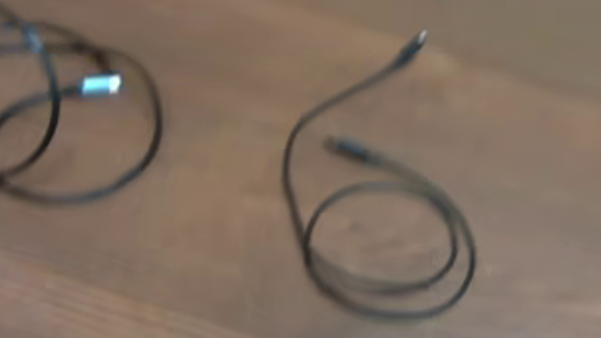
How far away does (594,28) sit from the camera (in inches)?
23.10

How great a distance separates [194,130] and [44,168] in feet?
0.37

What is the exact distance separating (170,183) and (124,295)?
100 mm

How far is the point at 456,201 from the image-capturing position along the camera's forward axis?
0.52 m

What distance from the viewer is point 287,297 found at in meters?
0.45

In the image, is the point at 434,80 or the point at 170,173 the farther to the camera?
the point at 434,80

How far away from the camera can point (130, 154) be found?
0.54 m

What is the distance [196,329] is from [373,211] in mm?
162

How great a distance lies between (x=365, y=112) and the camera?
0.59 meters

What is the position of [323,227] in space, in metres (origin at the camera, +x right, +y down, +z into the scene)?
(0.019, 0.045, 0.495)

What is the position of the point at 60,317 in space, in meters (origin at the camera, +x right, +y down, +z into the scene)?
(-0.148, 0.094, 0.436)

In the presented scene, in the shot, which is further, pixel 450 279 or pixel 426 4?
pixel 426 4

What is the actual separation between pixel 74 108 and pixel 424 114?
0.958ft

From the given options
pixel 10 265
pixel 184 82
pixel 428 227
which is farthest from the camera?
pixel 184 82

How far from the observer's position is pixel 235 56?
2.059 feet

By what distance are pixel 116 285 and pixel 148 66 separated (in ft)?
0.74

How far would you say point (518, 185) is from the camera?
1.766 ft

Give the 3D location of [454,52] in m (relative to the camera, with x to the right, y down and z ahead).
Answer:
(0.160, -0.121, 0.663)

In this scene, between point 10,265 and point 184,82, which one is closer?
point 10,265

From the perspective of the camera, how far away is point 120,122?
0.56m

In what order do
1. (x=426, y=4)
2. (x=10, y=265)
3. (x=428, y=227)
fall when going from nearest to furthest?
(x=10, y=265), (x=428, y=227), (x=426, y=4)

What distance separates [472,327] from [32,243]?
30.5cm

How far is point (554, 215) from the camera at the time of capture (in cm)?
51.6
